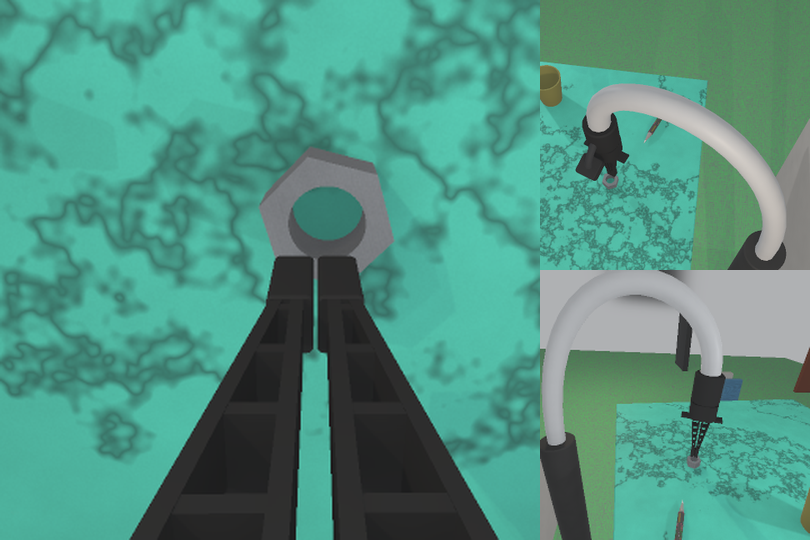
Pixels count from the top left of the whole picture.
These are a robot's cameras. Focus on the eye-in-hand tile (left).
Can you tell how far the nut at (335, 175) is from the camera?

135 mm

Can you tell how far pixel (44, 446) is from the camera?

200 mm

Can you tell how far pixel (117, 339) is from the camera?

181 mm

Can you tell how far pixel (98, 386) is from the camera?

188 mm

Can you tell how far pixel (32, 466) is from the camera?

204 mm

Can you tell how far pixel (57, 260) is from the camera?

172 mm

